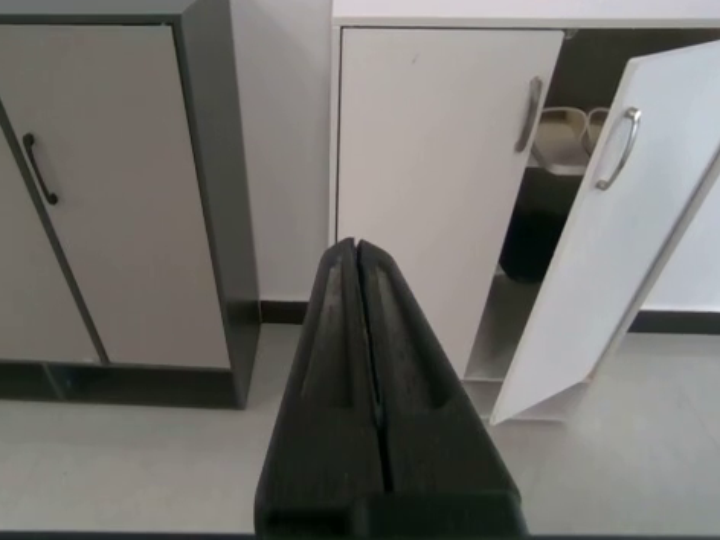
Question: Could you check which is nearer to the camera, pixel x=199, y=357 or pixel x=661, y=77?
Answer: Looks like pixel x=661, y=77.

Question: How far does the camera sit from pixel x=716, y=135? Report lengths in mm. Roughly is fine.
Answer: Approximately 694 mm.

Question: Could you work out the distance between pixel x=199, y=357 and pixel x=597, y=165? Report lengths in mm. Roughly is fine.
Answer: Around 757 mm.

